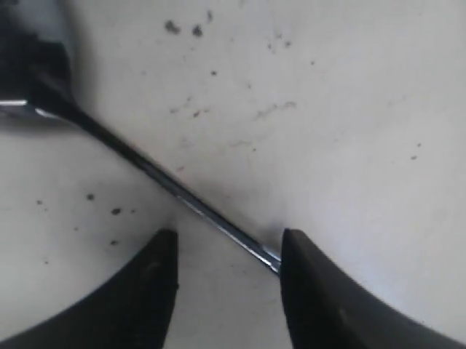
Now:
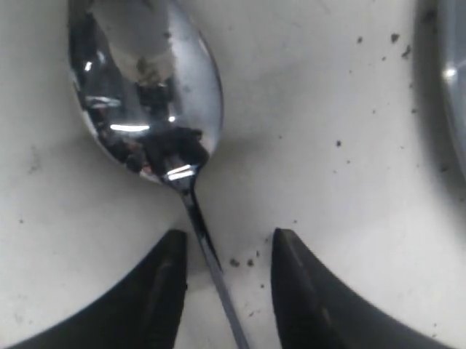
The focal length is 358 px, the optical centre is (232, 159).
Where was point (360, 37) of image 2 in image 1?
out of view
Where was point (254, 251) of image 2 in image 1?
[205, 9]
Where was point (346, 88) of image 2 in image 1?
out of view
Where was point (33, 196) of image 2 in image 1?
out of view
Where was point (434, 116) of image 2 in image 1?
out of view
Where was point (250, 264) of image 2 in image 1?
[198, 32]
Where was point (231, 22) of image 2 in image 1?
out of view
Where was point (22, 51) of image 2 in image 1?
out of view
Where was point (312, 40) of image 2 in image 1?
out of view
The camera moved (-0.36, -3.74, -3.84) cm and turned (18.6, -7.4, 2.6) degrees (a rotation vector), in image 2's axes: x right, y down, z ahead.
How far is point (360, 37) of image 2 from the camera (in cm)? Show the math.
Same point in image 1: out of view, so can't triangulate
Estimated depth ≈ 10.8 cm
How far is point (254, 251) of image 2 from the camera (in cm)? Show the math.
Same point in image 1: (205, 9)
Lens distortion: small
With the camera's turn undone = (205, 9) rotated by (-18.6, 7.4, -2.6) degrees = (248, 134)
Parallax in y = 134 − 251 = -117 px
Pixels from centre = 134 − 159 = -25 px
Depth = (focal length × move down − pixels from centre × move ahead) ÷ parallax = (358 × (-3.74) − (-25) × (-3.84)) ÷ (-117) = (-1338.92 − 96) ÷ (-117) = -1434.92 ÷ (-117) = 12.3 cm
